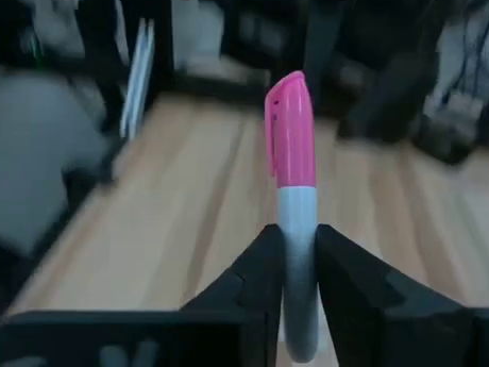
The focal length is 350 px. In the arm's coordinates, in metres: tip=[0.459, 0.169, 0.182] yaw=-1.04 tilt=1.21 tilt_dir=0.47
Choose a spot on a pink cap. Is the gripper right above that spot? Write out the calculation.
Pink cap: pixel (286, 122)
Where the gripper would land: (298, 236)
Offset right in the image ≈ -0.009 m
Offset up in the image ≈ 0.022 m
Image right, in the arm's axes = (cos(yaw), sin(yaw)) = (cos(-1.04), sin(-1.04)) = (0.506, -0.862)
Image up, in the arm's axes = (-sin(yaw), cos(yaw)) = (0.862, 0.506)
Move = offset right · image right + offset up · image up = -0.009 · (0.506, -0.862) + 0.022 · (0.862, 0.506) = (0.014, 0.019) m
New position = tip + move = (0.459, 0.169) + (0.014, 0.019) = (0.473, 0.188) m
Length of the move = √(0.014² + 0.019²) = 0.024 m
Lined up (within 0.02 m)? 0.024 ≥ 0.02, so no
